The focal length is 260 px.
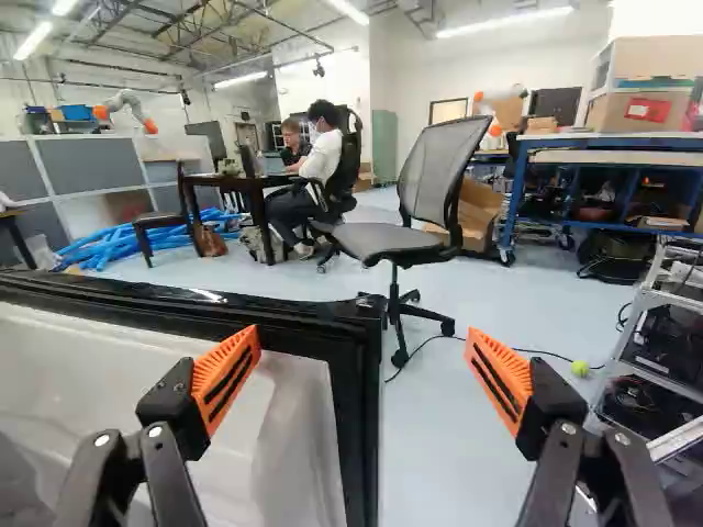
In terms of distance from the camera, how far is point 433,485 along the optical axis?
77.3 centimetres

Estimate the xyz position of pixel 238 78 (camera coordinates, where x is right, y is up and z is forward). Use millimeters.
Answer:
(-3063, 4864, 6419)

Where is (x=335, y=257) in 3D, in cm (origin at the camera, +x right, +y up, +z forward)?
(-26.6, 16.7, 259.8)

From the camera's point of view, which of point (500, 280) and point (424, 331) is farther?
point (500, 280)

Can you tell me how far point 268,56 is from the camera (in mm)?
6179

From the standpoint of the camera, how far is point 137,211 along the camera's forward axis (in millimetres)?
3061

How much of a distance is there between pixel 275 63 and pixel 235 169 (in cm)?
582.1

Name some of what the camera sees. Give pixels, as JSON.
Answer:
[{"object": "black seal", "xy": [357, 429]}, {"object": "fridge door", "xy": [299, 440]}]

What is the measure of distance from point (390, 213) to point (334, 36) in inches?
170.95

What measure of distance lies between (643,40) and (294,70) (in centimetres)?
673.5

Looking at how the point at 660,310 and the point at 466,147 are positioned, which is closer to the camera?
the point at 660,310

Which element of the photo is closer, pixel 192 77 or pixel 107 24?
pixel 107 24

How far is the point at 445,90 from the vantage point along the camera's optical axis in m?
5.93

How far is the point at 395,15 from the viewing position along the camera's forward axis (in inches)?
225.66

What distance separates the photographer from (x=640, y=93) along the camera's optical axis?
56.84 inches

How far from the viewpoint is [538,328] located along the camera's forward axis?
57.84 inches

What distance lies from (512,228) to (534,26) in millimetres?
5479

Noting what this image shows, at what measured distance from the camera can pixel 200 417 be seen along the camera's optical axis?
0.381 ft
